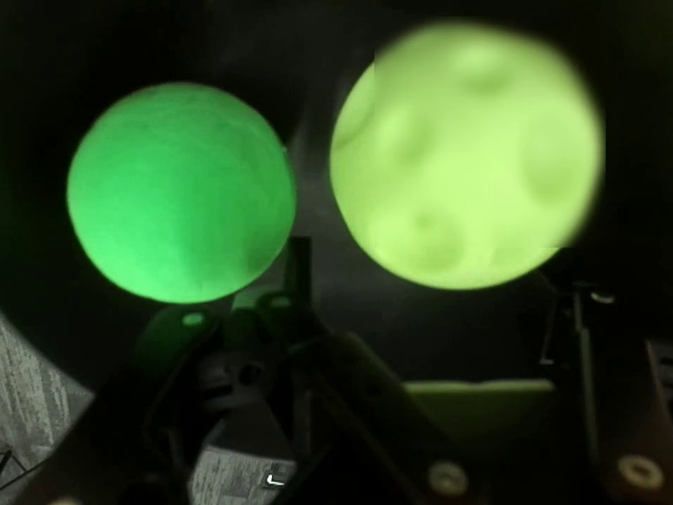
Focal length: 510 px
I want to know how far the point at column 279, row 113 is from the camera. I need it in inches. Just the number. 6.5
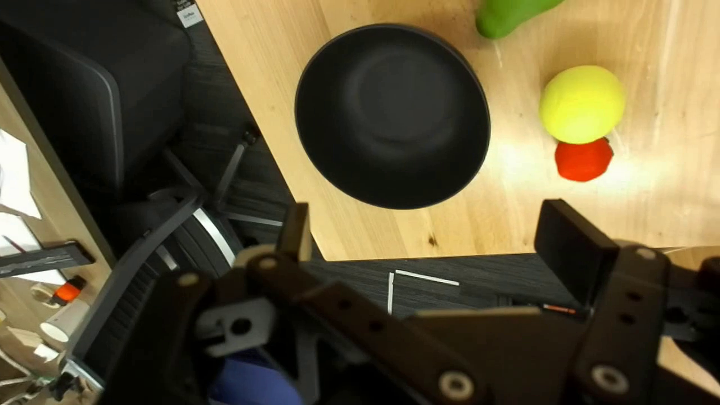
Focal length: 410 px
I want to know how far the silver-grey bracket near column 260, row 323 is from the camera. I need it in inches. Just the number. 4.2
